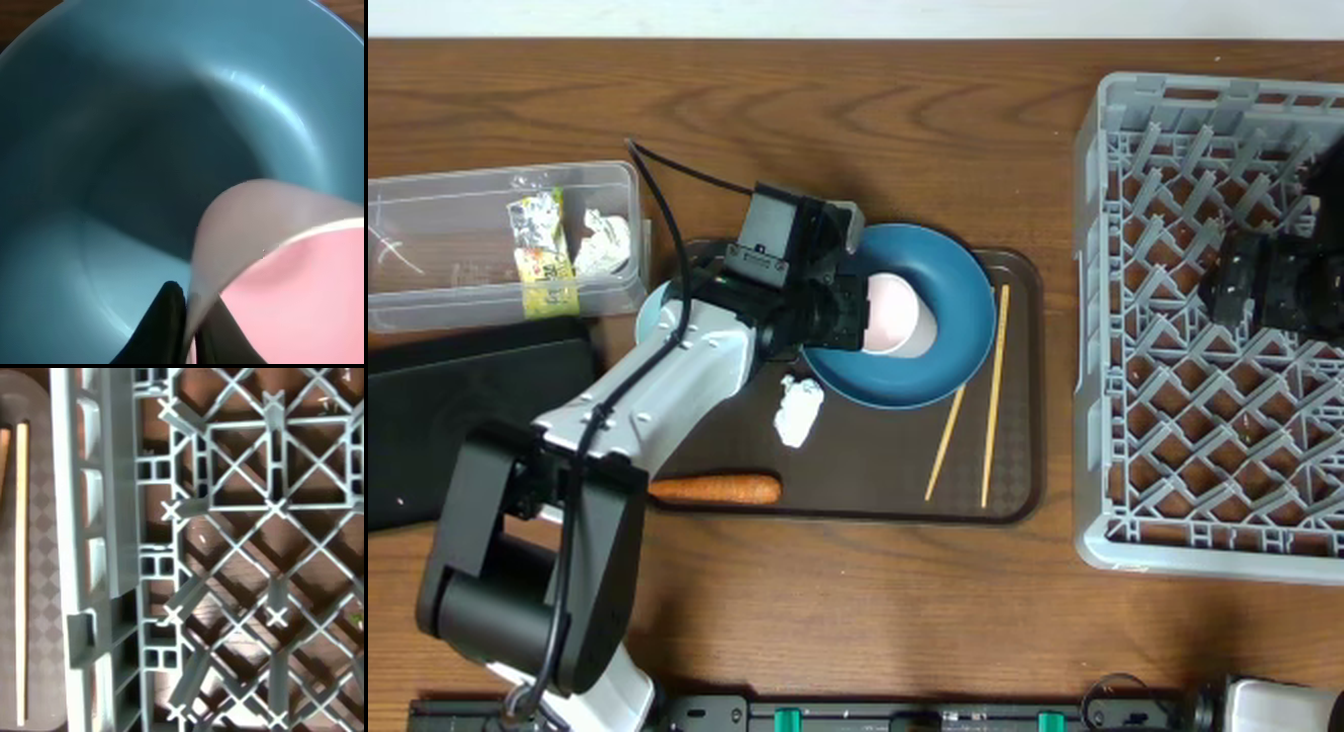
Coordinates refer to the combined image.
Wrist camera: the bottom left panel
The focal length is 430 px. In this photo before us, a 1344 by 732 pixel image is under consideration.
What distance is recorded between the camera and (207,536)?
0.310 meters

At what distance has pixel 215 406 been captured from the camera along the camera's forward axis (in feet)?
0.926

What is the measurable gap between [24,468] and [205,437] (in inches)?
5.69

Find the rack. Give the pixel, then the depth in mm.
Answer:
(307, 521), 287 mm

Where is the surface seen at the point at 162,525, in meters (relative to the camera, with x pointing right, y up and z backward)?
(-0.014, 0.018, -0.316)

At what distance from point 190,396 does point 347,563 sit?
15.7cm

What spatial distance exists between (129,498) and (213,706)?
16.6 centimetres

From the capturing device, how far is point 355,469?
0.272 metres

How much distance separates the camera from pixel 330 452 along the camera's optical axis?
0.268 m

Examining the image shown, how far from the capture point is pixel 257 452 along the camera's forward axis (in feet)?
0.937

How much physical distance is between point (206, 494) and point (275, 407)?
0.100 metres

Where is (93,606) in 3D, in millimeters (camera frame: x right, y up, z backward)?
(-50, -32, -249)

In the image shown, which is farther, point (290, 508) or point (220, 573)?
point (220, 573)

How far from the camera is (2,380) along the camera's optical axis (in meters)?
0.324

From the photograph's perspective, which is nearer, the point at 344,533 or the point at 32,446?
the point at 344,533

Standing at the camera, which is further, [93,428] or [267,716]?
[267,716]

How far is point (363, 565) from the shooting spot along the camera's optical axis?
11.31 inches

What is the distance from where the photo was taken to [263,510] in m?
0.292
